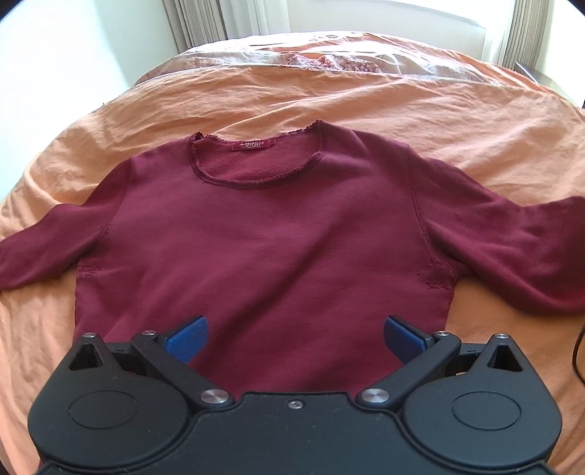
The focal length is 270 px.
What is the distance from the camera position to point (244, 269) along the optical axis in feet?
0.763

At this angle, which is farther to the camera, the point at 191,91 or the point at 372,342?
the point at 191,91

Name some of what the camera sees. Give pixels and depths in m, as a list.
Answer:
- bed (365, 110): 0.350 m

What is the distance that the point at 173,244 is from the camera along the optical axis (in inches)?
9.98

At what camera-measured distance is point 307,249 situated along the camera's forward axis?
0.245m

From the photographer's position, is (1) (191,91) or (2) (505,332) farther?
(1) (191,91)

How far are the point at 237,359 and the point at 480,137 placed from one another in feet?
1.375

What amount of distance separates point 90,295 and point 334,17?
8.052 feet

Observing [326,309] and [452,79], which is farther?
[452,79]

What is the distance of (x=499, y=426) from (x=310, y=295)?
19.2cm

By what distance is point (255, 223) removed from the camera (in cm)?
26.6

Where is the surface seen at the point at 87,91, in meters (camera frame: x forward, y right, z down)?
(1.217, -1.434, -1.100)

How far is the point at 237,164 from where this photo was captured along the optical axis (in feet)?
1.026

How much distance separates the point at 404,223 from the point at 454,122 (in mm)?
228

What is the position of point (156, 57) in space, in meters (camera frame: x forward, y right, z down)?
(1.729, -1.232, -1.710)

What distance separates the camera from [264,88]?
1.271 ft

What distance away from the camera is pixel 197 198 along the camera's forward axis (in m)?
0.286

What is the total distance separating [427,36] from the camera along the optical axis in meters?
1.522
